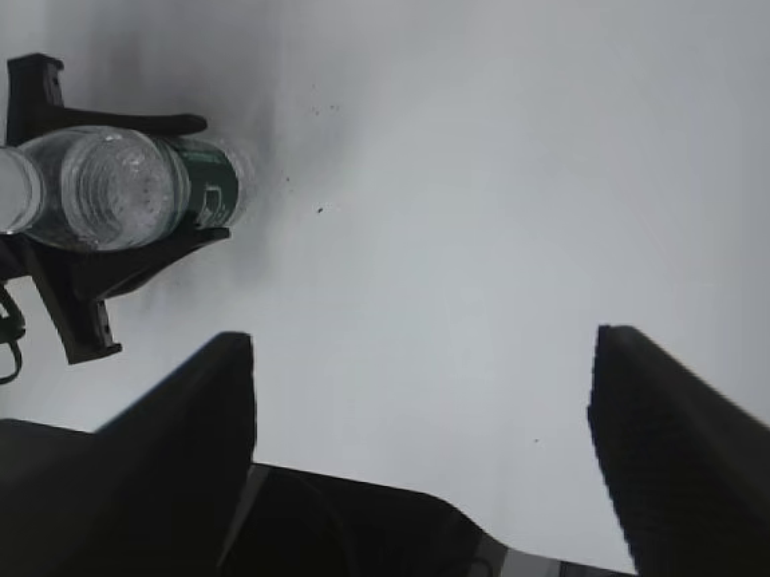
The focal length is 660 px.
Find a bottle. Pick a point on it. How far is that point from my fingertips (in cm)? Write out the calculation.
Where the fingertips would meet: pixel (425, 379), depth ≈ 12.1 cm
Bottle: pixel (85, 189), depth ≈ 27.0 cm
Ahead = object depth - fingertip depth = 27.0 - 12.1 = 14.9 cm
Right of the fingertips ≈ -14.0 cm
Down from the fingertips ≈ -4.7 cm
Straight-line distance = sqrt(ahead^2 + right^2 + down^2) = sqrt(14.9^2 + (-14.0)^2 + (-4.7)^2) = 21.0 cm
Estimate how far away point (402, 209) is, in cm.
37.0
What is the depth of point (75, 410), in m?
0.445
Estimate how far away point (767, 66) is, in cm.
31.5
